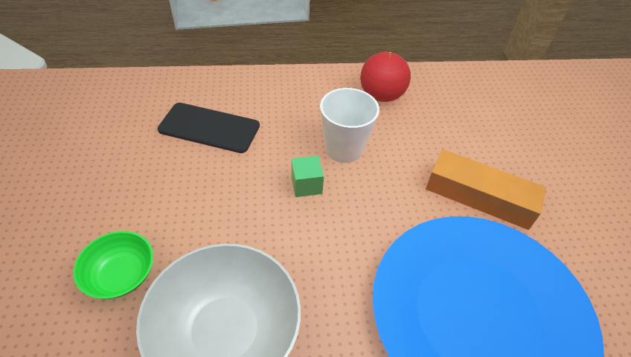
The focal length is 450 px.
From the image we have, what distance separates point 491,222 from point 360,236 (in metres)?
0.175

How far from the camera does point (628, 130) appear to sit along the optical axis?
0.762 metres

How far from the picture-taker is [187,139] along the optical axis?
698 millimetres

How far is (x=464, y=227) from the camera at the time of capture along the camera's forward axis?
0.602 meters

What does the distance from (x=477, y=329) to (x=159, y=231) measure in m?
0.412

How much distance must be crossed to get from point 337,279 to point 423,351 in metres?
0.129

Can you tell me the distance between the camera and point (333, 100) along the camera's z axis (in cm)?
66.9

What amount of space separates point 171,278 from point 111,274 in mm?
90

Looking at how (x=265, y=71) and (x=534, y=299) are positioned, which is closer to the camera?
(x=534, y=299)

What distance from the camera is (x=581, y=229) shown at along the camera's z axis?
0.628 metres

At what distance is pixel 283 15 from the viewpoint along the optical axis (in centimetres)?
248.8

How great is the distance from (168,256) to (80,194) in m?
0.169

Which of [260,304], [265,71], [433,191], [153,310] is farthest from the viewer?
[265,71]

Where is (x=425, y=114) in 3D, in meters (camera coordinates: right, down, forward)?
(0.185, -0.109, 0.766)

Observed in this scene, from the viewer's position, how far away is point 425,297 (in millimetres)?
549

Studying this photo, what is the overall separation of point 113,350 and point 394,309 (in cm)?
31.6

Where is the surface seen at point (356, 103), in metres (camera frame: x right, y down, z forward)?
(0.061, -0.113, 0.677)

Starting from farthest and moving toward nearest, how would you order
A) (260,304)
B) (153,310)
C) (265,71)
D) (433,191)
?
(265,71)
(433,191)
(260,304)
(153,310)

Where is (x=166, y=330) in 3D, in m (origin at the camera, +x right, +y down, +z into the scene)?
(-0.163, 0.166, 0.496)

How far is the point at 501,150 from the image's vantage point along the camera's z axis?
0.719 m

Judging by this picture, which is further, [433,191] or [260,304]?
[433,191]

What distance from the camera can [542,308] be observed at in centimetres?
54.5
